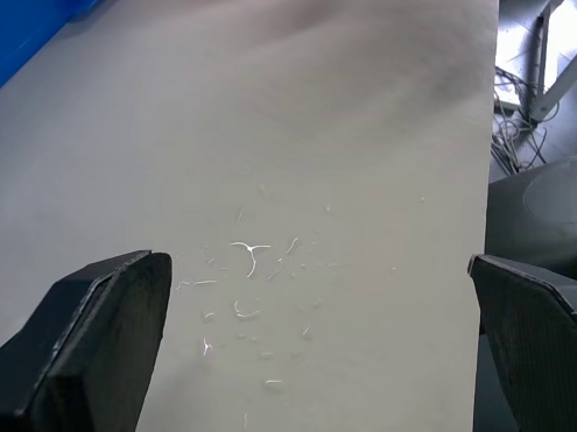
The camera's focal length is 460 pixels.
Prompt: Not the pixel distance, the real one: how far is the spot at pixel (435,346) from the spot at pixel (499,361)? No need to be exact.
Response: 7 cm

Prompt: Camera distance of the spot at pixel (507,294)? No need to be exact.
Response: 8 cm

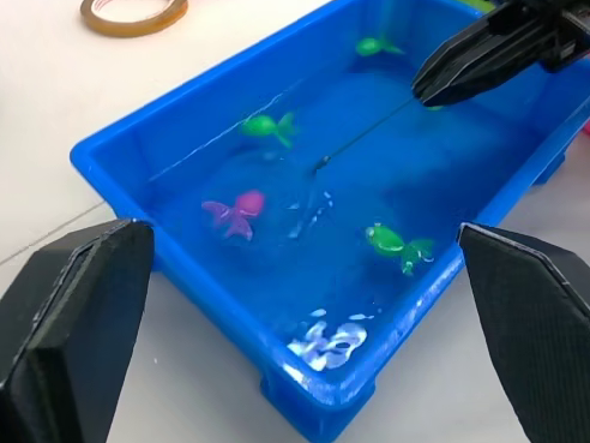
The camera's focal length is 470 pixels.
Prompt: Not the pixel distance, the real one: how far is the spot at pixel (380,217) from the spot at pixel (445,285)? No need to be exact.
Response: 9 cm

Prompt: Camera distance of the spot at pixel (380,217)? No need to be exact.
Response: 29 cm

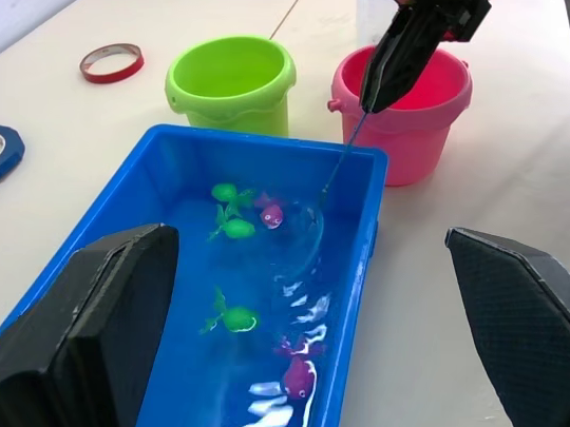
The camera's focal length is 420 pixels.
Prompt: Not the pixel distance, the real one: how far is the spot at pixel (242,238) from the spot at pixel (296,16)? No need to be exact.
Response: 46 cm

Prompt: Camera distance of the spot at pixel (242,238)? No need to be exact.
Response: 33 cm

